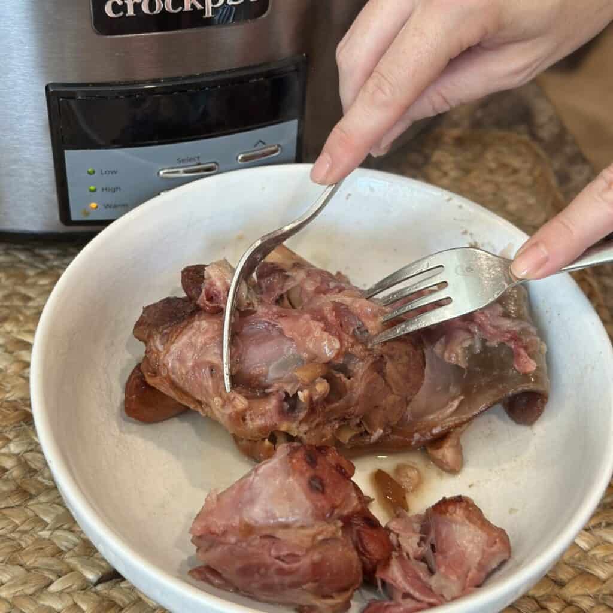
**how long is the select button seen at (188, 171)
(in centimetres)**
2.9 centimetres.

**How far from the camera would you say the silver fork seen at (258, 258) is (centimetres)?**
56.0 centimetres.

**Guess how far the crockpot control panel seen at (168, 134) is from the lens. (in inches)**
22.9 inches.

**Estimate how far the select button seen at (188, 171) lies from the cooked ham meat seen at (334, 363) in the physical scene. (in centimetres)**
12.6 centimetres.

